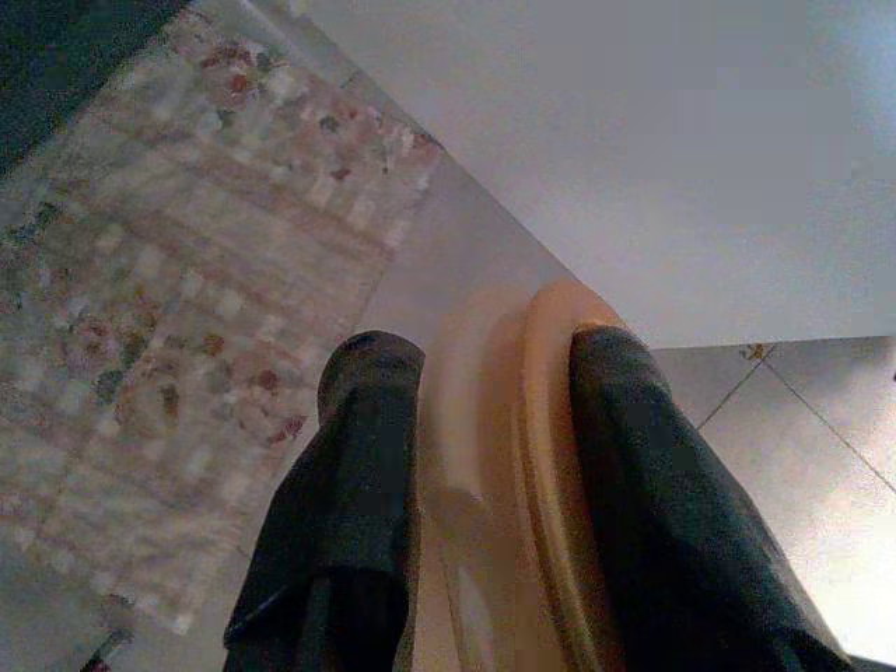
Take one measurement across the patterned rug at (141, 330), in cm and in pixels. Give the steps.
Real size ~ 62.0 cm
Opposite edges: (27, 552), (281, 62)
Size in pixels = sqrt((281 - 27)**2 + (552 - 62)**2) = 552 px
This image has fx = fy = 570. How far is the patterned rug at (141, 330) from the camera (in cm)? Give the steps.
Distance from the camera = focal length * real size / size in pixels = 570 * 62.0 / 552 = 64.0 cm
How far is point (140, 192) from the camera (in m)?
0.642
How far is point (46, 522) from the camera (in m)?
0.627
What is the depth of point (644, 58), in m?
0.301
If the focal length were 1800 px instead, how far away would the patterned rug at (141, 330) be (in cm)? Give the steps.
Distance from the camera = focal length * real size / size in pixels = 1800 * 62.0 / 552 = 202.2 cm
